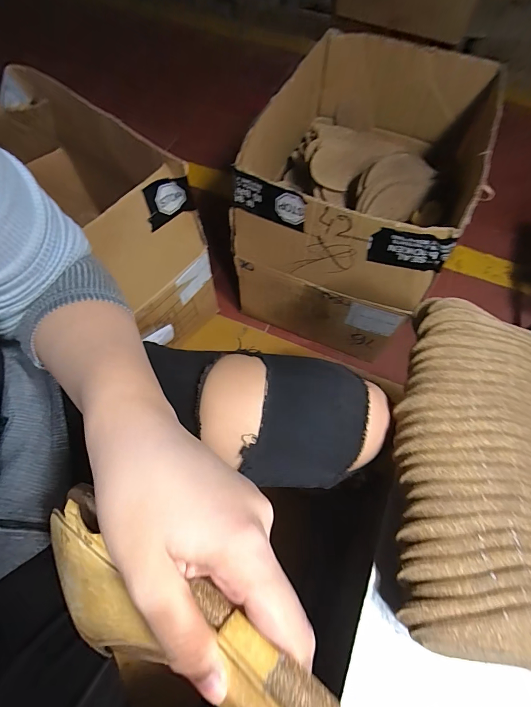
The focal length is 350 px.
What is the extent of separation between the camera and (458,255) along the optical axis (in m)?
1.009

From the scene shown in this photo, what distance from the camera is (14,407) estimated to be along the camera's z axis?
316 millimetres

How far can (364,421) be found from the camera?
30.5 cm

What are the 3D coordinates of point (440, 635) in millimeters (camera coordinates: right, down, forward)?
(115, 186, 230)

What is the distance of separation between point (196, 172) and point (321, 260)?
732mm

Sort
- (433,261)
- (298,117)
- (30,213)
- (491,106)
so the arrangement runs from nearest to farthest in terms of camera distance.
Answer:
(30,213) < (433,261) < (491,106) < (298,117)

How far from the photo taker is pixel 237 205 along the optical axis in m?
0.606

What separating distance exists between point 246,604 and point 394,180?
28.90 inches

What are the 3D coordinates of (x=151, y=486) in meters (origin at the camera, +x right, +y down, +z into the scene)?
(-0.049, 0.058, 0.152)

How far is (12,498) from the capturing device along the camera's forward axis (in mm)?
291

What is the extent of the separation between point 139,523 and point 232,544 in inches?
1.57

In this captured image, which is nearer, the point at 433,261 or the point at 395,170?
the point at 433,261

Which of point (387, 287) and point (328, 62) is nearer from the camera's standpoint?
point (387, 287)

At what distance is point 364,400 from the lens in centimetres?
30.8

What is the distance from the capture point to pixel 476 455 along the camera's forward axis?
0.274 metres

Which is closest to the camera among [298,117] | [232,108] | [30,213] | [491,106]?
[30,213]

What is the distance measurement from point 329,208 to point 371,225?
6.6 centimetres

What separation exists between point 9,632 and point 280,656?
290mm

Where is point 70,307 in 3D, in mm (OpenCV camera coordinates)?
(-138, -32, 248)

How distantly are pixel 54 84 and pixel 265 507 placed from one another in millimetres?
845

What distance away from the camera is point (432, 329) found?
0.343 m

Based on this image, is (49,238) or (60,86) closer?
(49,238)

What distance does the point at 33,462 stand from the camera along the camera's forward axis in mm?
309
